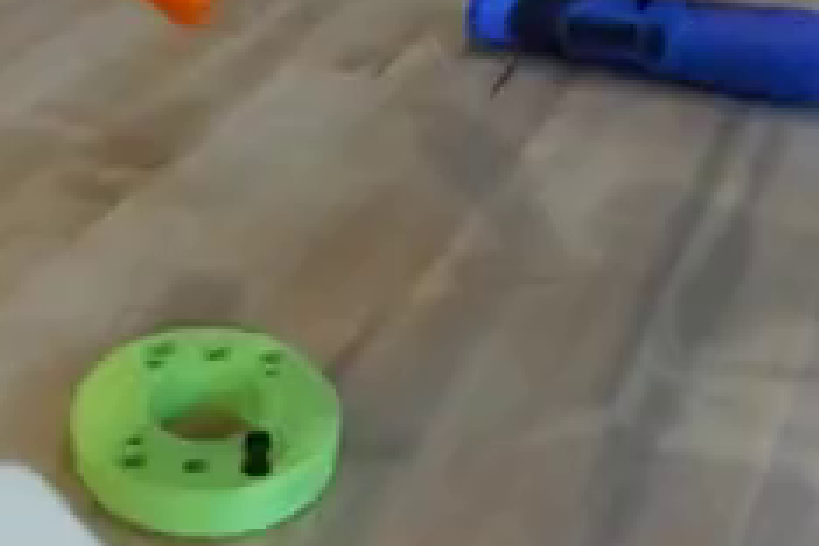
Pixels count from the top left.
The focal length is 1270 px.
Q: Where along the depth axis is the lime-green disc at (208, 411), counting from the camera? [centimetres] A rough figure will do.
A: Around 44 cm.
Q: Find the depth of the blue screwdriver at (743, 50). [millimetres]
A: Around 648 mm.
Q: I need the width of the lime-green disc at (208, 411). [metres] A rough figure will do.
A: Around 0.09 m.
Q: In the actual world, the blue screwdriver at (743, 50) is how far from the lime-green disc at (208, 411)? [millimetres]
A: Around 375 mm.
